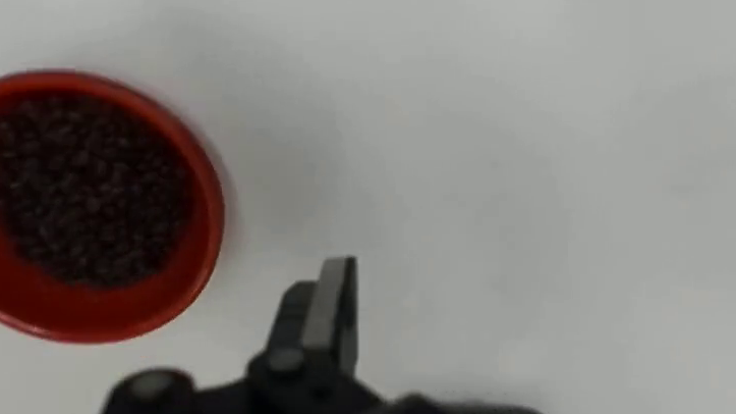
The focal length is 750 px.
- camera to the red bowl at (60,307) distance pls
Use mm.
= 471
- Find the distance between the spot at pixel (653,49) and the camera. Use mm.
= 454
- Please tell me the depth of the spot at pixel (235,330) as seen from the camera. Use mm.
= 544
- Range to the spot at pixel (220,67)? Use mm.
= 456
- Find the depth of the spot at pixel (545,386). Use mm.
= 575
- how far is it the spot at pixel (579,290) to the spot at pixel (545,386)
Use mm.
= 91
- Please compare the spot at pixel (324,4) and the spot at pixel (579,290) and say which is nearer to the camera.
= spot at pixel (324,4)
